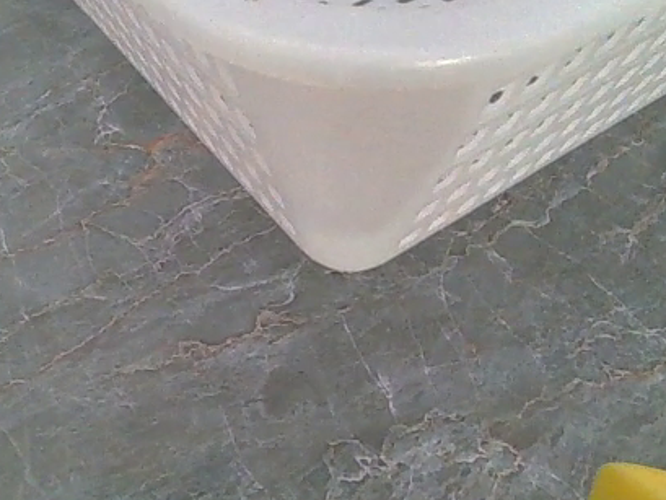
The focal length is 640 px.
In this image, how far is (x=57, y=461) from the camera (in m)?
0.149

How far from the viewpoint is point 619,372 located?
17.2 cm

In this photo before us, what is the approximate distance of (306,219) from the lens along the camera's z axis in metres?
0.155

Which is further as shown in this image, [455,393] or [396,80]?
[455,393]

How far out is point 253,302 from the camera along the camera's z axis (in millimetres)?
181

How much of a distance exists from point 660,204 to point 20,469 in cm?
20.1

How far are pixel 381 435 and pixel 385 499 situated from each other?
1.5 cm

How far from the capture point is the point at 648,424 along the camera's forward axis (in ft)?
0.537

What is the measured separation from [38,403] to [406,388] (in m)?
0.096

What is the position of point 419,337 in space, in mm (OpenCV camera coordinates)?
(23, 24, 176)

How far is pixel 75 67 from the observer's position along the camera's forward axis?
24.6 centimetres

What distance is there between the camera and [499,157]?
0.156 metres

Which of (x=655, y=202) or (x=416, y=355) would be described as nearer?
(x=416, y=355)

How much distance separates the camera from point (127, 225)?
0.196 metres

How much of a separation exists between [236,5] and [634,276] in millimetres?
151

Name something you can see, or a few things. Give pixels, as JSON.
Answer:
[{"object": "mesh basket", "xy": [360, 178]}]

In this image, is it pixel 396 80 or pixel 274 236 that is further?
pixel 274 236

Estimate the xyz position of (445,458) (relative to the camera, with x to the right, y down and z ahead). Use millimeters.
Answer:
(27, 50, 155)
